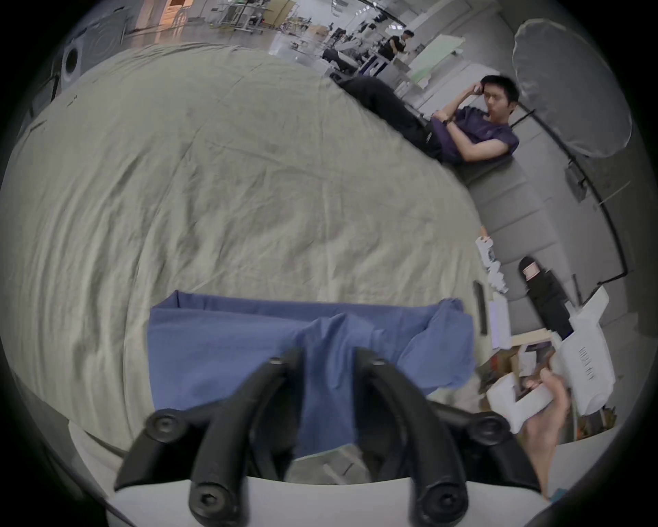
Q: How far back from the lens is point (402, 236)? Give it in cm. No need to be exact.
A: 35 cm
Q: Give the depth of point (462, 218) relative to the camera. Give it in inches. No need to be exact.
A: 24 in
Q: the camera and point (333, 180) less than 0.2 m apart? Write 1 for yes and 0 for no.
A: 0
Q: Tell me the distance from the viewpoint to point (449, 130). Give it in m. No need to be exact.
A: 0.65 m
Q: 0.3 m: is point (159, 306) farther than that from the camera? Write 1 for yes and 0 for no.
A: 0
